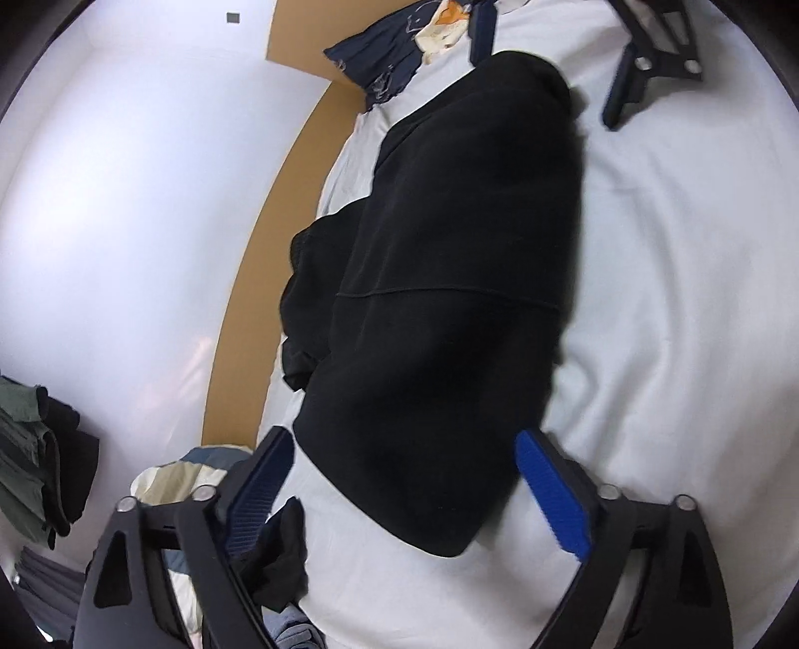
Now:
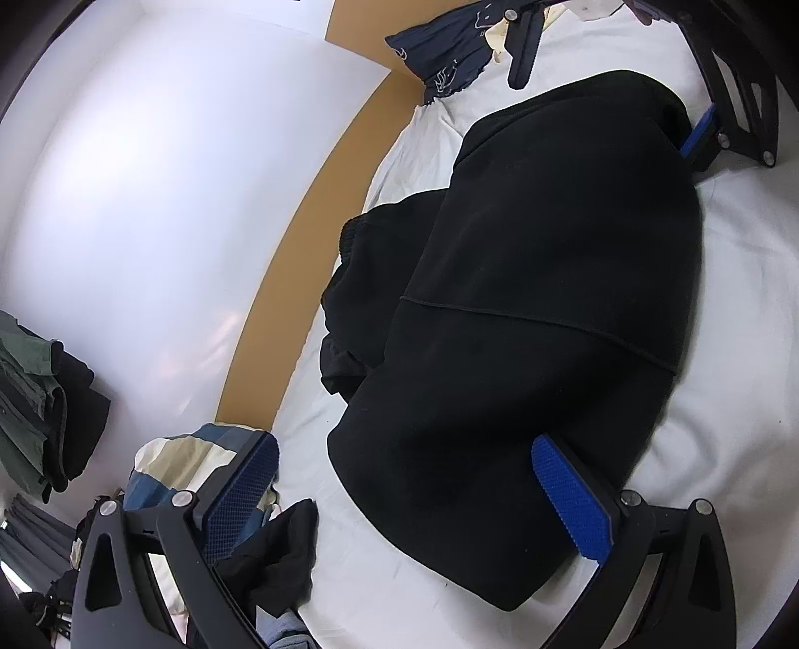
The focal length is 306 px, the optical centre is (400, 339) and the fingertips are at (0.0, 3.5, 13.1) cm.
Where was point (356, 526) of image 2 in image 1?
[331, 507]
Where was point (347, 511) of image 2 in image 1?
[323, 497]
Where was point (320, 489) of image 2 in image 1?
[302, 486]
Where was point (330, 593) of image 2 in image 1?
[322, 579]
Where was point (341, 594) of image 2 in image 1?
[330, 577]
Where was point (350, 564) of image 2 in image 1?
[332, 544]
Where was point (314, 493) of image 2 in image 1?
[297, 490]
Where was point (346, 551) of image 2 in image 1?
[328, 534]
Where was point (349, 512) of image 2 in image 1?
[325, 497]
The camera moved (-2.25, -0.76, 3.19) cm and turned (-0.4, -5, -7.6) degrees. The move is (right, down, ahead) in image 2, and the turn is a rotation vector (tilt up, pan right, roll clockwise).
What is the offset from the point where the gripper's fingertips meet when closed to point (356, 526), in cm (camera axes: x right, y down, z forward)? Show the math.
Same point in image 1: (331, 507)
Lens distortion: too large to triangulate
Depth by eye ~ 19.4 cm
Right of the camera ~ -3.3 cm
Down from the camera ~ 13.9 cm
From the fingertips = (right, down, depth) - fingertips = (-3.3, 13.9, 19.4) - (0.0, 3.5, 13.1) = (-3.3, 10.4, 6.3) cm
Would the fingertips close on that exact spot? no
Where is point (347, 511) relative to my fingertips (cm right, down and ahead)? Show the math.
Same point in image 1: (323, 497)
Lens distortion: too large to triangulate
Depth by eye ~ 21.9 cm
Right of the camera ~ -4.4 cm
Down from the camera ~ 14.2 cm
From the fingertips = (right, down, depth) - fingertips = (-4.4, 14.2, 21.9) - (0.0, 3.5, 13.1) = (-4.4, 10.7, 8.8) cm
Would the fingertips close on that exact spot? no
